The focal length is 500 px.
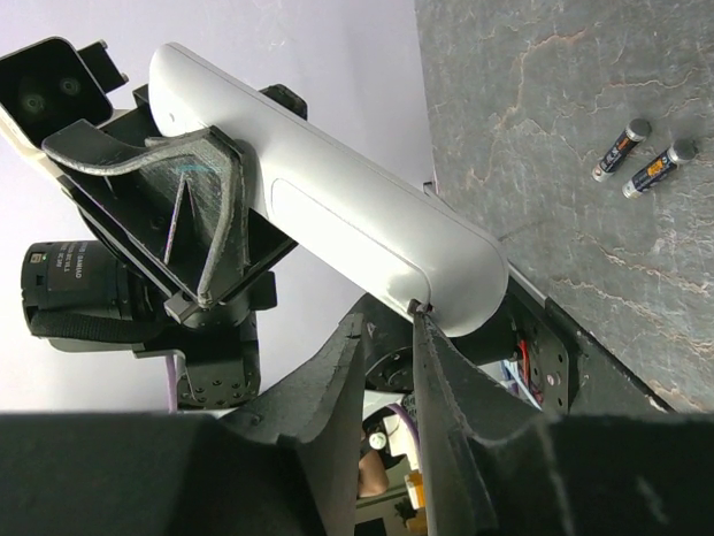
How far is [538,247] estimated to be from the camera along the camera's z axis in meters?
0.368

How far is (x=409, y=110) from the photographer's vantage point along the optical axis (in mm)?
643

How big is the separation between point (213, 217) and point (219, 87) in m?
0.045

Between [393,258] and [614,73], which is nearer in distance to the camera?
[393,258]

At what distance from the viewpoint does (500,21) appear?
0.348m

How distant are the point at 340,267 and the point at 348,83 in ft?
1.690

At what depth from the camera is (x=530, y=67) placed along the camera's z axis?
31.9cm

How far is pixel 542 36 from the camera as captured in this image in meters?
0.295

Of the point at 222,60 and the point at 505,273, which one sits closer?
the point at 505,273

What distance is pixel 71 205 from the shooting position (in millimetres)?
644

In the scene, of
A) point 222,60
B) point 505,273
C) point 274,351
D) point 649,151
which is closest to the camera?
point 505,273

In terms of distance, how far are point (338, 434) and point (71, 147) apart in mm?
190

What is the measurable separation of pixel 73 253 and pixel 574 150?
0.971ft

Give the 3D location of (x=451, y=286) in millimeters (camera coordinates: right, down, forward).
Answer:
(27, 5, 138)

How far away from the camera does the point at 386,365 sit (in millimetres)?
384

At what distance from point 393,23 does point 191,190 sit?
50.7 cm

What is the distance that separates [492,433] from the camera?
66 millimetres

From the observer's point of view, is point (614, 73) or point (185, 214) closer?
point (185, 214)

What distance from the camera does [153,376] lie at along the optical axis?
75.7cm

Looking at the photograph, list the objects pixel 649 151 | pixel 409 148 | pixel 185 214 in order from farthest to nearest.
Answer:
pixel 409 148, pixel 649 151, pixel 185 214

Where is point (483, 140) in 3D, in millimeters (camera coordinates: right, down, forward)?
(113, -113, 433)

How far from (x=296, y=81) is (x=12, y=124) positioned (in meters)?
0.412

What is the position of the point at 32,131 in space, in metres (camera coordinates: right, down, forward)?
(-0.151, -0.064, 0.242)
